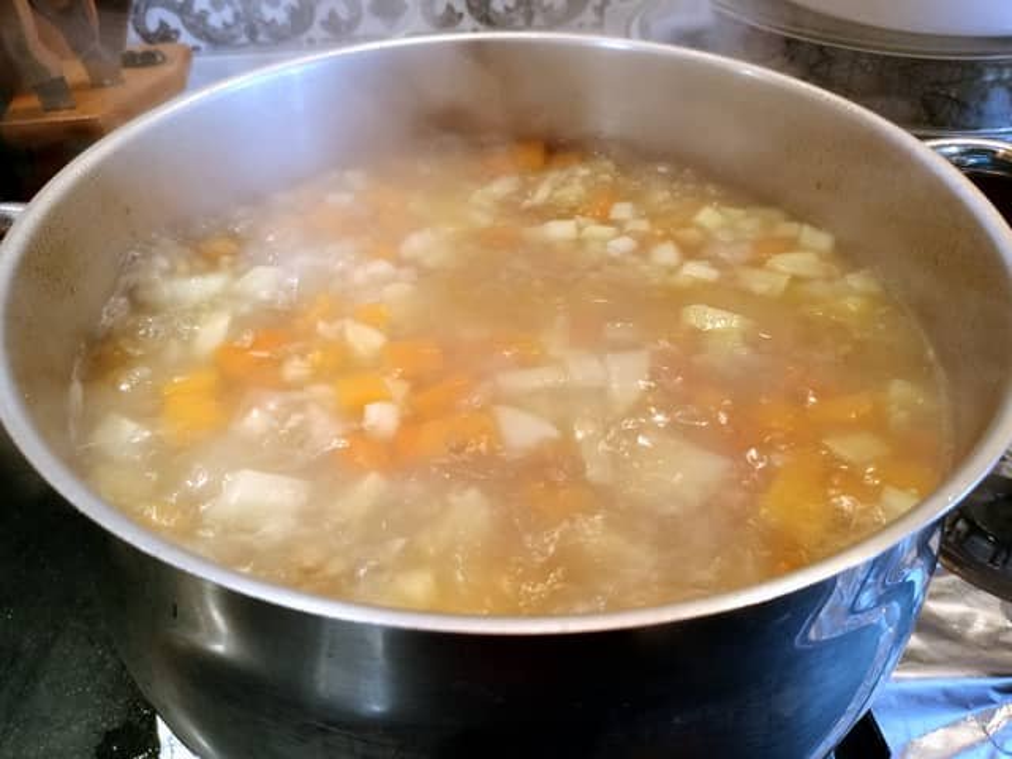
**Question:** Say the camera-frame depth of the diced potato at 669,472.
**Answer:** 406 millimeters

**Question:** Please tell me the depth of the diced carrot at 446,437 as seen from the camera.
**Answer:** 418 millimeters

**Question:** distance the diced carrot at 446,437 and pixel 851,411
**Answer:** 120 millimeters

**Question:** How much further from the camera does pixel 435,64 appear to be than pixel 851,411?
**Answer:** 92 millimeters

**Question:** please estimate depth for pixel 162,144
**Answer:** 475 millimeters

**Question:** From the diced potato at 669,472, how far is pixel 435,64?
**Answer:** 196 millimeters

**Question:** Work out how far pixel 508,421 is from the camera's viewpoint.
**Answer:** 423 millimeters

